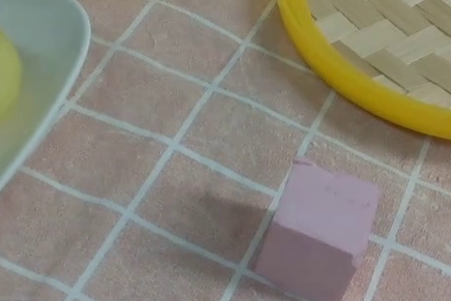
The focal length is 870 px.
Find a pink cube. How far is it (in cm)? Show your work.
Location: (317, 238)
Edge pixels: (295, 295), (342, 174)
Apparent size = sqrt((342 - 295)^2 + (295 - 174)^2) = 130 px
Actual size ≈ 4.8 cm
Depth = focal length * actual size / apparent size = 870 * 4.8 / 130 = 32.1 cm
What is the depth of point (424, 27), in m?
0.430
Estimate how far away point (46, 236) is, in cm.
32.3
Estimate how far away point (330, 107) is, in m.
0.396
